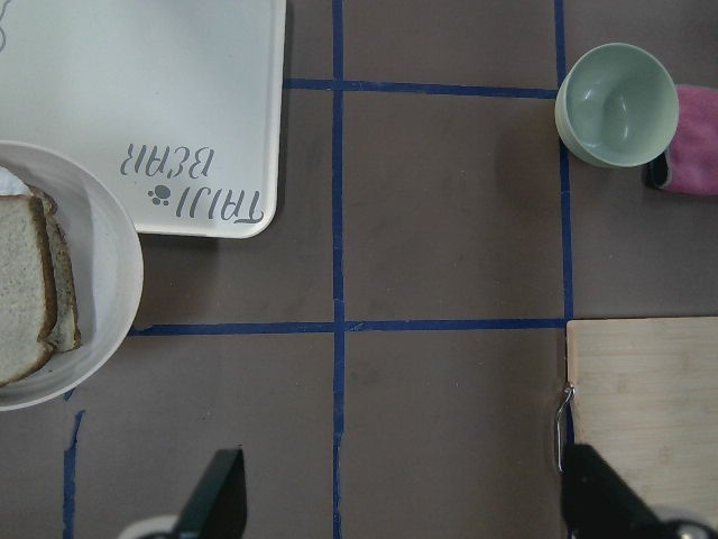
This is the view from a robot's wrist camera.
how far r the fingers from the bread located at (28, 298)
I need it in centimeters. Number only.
38.0
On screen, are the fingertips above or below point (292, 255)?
below
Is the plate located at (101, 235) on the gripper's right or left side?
left
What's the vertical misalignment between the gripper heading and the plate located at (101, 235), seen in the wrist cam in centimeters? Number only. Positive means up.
+5.5
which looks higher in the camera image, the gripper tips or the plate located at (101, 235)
the plate located at (101, 235)
